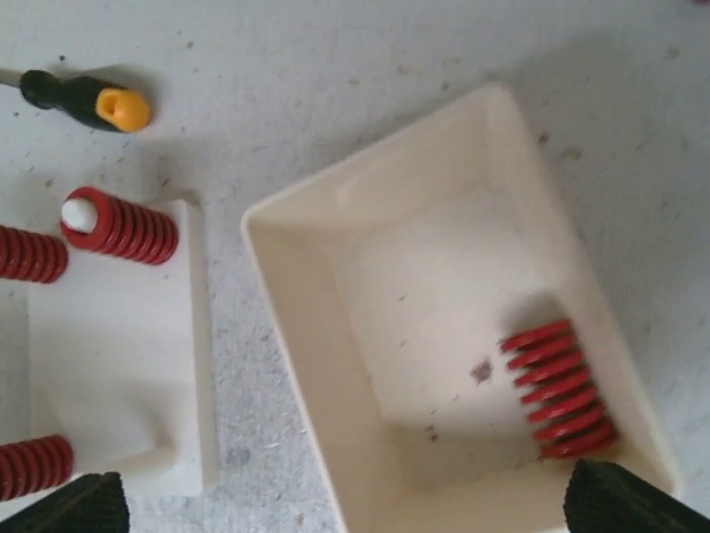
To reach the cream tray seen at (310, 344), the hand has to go left.
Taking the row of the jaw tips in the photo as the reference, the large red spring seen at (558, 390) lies above it.
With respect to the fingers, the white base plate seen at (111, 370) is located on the left.
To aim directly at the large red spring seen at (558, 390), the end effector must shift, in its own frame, down.
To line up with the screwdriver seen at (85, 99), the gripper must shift left.
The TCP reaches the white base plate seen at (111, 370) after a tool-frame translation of 13 cm left, 8 cm down and 17 cm forward.
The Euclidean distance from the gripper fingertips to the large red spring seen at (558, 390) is 13 cm.
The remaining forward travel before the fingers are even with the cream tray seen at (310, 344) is 11 cm.
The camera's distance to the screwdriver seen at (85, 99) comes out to 29 cm.
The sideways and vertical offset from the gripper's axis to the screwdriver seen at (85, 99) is 15 cm left and 5 cm up.
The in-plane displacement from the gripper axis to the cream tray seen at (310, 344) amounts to 1 cm left and 3 cm down.
